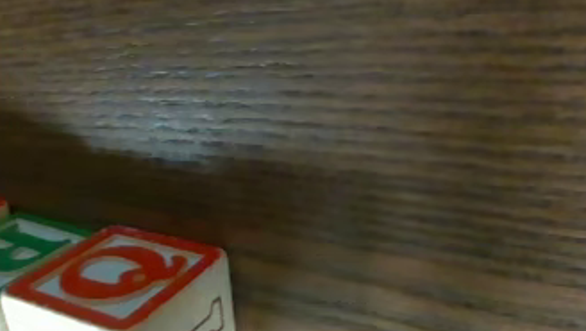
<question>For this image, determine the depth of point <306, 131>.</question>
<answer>The depth is 92 mm.</answer>
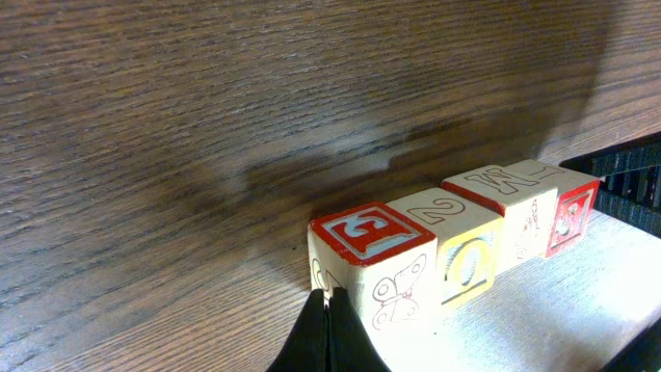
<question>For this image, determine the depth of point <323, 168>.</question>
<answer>The depth is 108 mm.</answer>
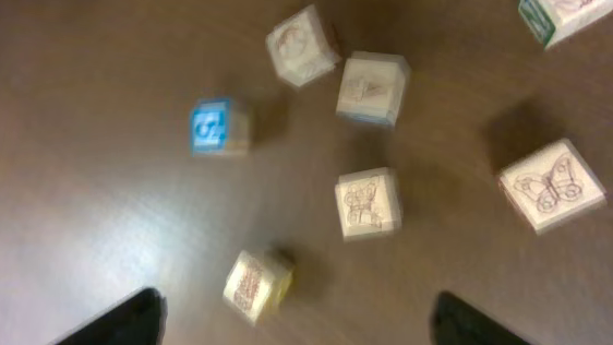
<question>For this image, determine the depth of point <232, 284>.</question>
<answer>The depth is 236 mm.</answer>
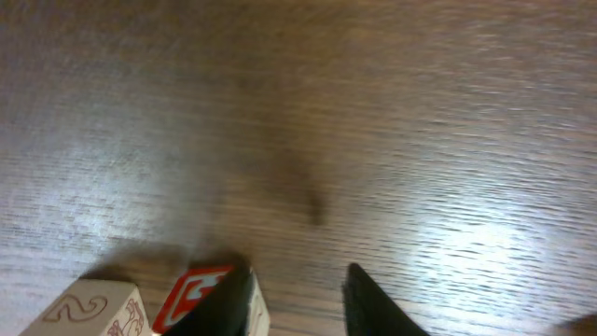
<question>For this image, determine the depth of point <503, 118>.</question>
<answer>The depth is 90 mm.</answer>
